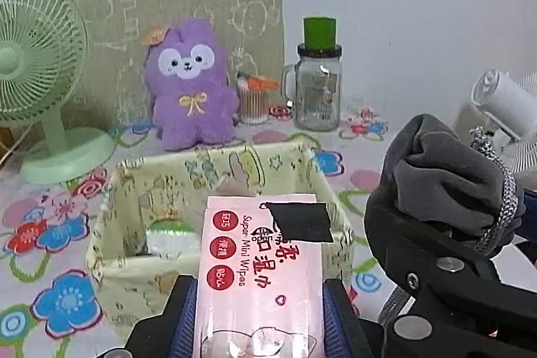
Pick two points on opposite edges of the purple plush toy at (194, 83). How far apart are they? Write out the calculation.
True size ≈ 12.3 cm
Opposite edges: (151, 92), (226, 77)
Size in the image = sqrt((226 - 151)^2 + (92 - 77)^2) = 76 px
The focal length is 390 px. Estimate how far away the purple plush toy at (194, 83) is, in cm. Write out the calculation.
Depth = focal length * true size / size in the image = 390 * 12.3 / 76 = 63.1 cm
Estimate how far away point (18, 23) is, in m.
0.373
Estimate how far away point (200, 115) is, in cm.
57.9
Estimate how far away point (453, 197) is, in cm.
10.9
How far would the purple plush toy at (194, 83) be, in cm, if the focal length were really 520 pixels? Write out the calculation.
Depth = focal length * true size / size in the image = 520 * 12.3 / 76 = 84.2 cm
